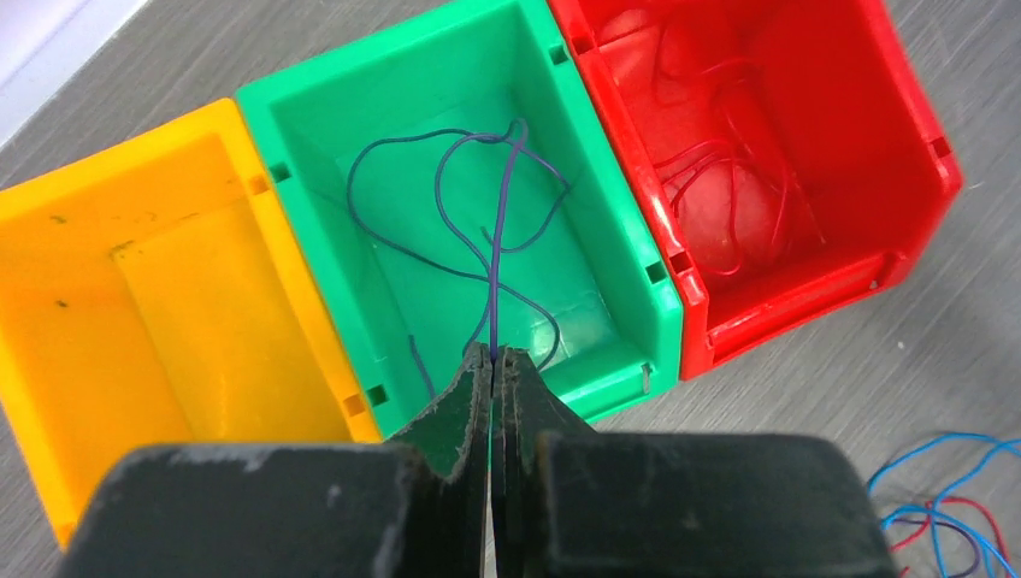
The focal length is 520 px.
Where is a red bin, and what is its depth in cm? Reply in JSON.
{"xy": [771, 123], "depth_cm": 27.1}
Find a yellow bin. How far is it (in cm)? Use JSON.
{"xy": [171, 343], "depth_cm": 25.9}
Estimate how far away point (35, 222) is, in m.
0.196
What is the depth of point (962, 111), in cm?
27.9
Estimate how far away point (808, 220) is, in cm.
27.3
